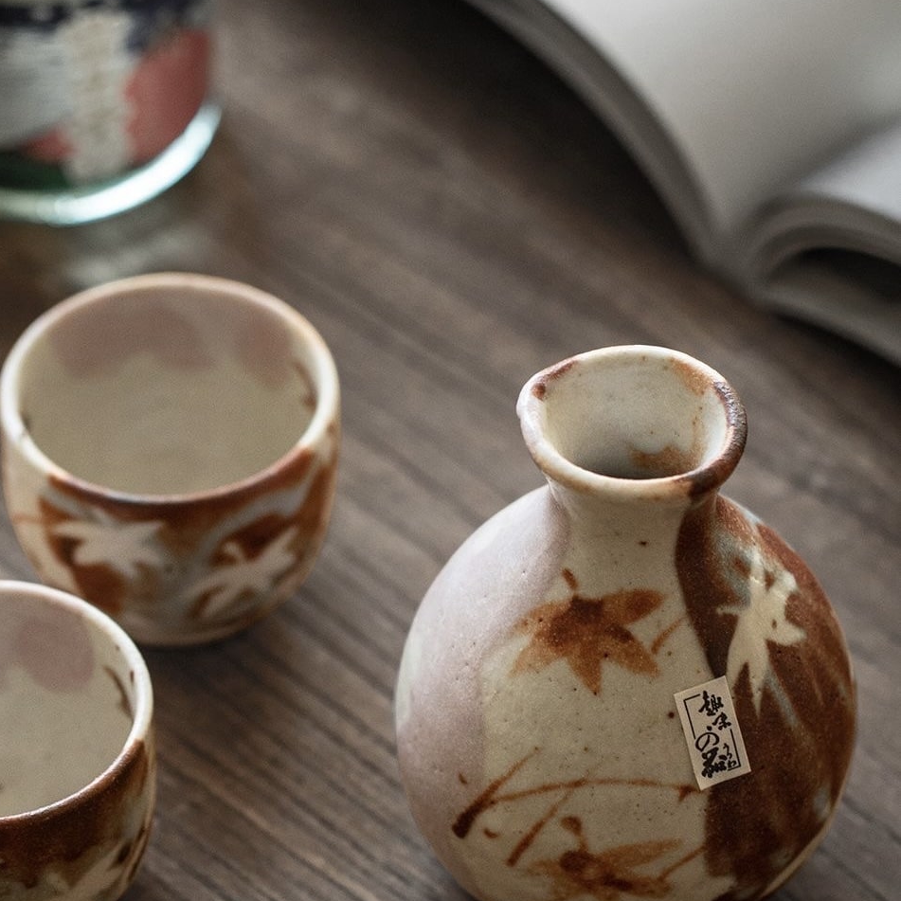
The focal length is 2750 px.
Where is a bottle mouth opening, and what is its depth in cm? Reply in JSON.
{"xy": [633, 423], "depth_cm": 48.5}
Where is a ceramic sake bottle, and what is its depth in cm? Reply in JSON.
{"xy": [627, 671], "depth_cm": 47.7}
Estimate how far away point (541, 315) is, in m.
0.675
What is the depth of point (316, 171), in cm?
71.8
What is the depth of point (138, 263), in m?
0.690
